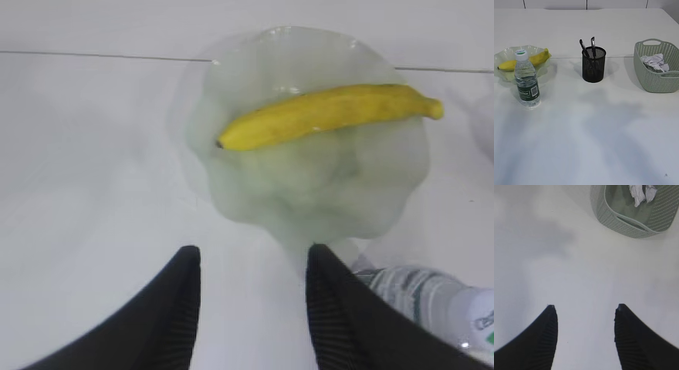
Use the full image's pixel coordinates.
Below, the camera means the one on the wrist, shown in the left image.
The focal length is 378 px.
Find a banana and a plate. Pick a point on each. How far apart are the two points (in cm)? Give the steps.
Banana: pixel (324, 115), depth ≈ 36.6 cm
Plate: pixel (309, 194), depth ≈ 37.8 cm
Difference across the image ≈ 7.7 cm
Depth difference = 37.8 - 36.6 = 1.2 cm
Straight-line distance = √(difference across the image² + depth difference²) = √(7.7² + 1.2²) = 7.8 cm
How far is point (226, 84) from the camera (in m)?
0.375
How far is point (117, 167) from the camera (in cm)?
37.8
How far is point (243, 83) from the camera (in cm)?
38.3
